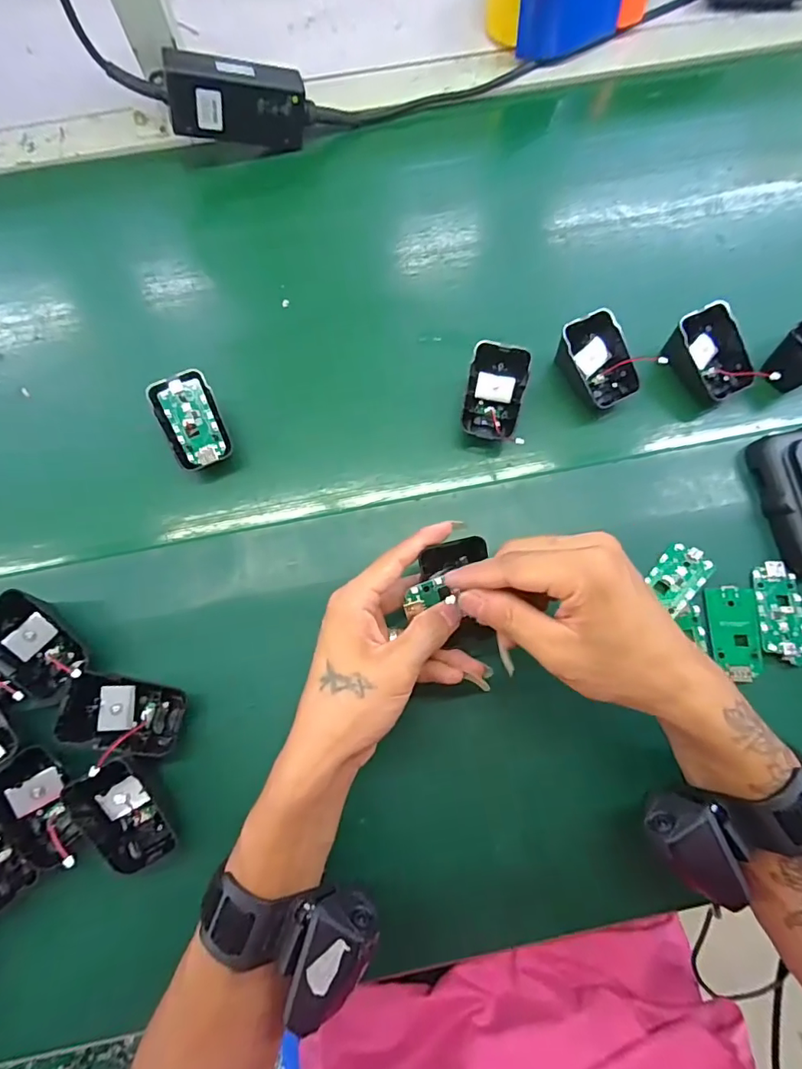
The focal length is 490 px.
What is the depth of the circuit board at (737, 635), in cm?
34.1
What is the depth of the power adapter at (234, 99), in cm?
43.5
